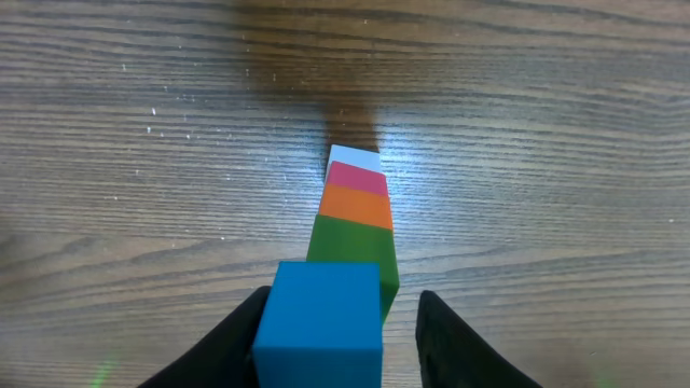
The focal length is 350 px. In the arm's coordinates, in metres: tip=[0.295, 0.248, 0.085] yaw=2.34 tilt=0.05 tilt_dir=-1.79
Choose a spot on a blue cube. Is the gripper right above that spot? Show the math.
Blue cube: pixel (321, 322)
Spot straight below the gripper: (352, 171)
Offset right in the picture ~ -0.004 m
Offset up in the picture ~ 0.014 m (measured in the arm's xy plane; from this camera angle, the point appears below the landing spot)
Picture right, in the arm's axes = (cos(yaw), sin(yaw)) = (cos(2.34), sin(2.34)) = (-0.696, 0.718)
Picture up, in the arm's axes = (-sin(yaw), cos(yaw)) = (-0.718, -0.696)
Move = offset right * picture right + offset up * picture up = -0.004 * (-0.696, 0.718) + 0.014 * (-0.718, -0.696) = (-0.007, -0.013) m
Target = tip + move = (0.295, 0.248) + (-0.007, -0.013) = (0.288, 0.235) m
Distance to move = sqrt((-0.007)**2 + (-0.013)**2) = 0.015 m
Lined up (within 0.02 m)? 0.015 < 0.02, so yes
